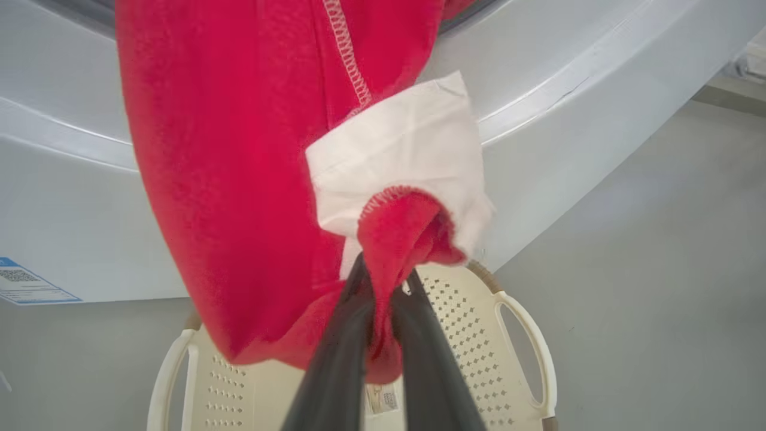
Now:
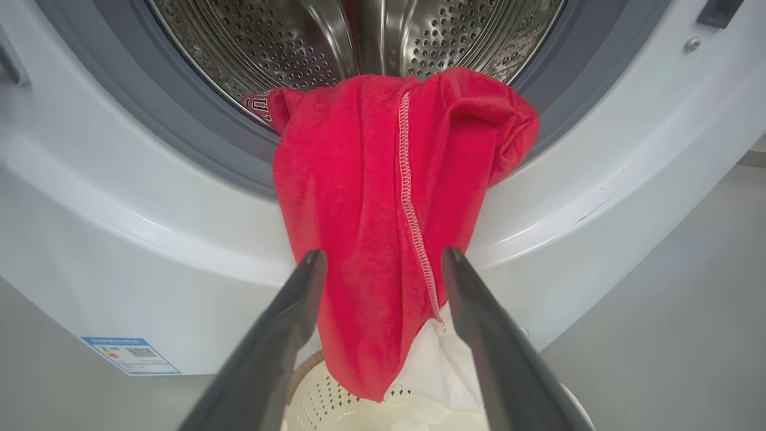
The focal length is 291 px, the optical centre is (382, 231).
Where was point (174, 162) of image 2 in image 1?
out of view
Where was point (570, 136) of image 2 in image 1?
out of view
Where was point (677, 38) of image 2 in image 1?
out of view
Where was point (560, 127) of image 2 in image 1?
out of view
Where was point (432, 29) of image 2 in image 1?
out of view
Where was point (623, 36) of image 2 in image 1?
out of view
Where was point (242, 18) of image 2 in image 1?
out of view
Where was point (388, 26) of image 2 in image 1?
out of view
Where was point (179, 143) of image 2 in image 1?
out of view
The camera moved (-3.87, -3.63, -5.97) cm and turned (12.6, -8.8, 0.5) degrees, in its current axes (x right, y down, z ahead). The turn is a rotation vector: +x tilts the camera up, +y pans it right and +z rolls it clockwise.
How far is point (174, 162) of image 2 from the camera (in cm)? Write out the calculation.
Match in image 1: out of view, so can't triangulate
Depth by eye ≈ 19.4 cm
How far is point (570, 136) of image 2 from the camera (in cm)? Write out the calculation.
Match in image 1: out of view, so can't triangulate
Depth by eye ≈ 20.1 cm
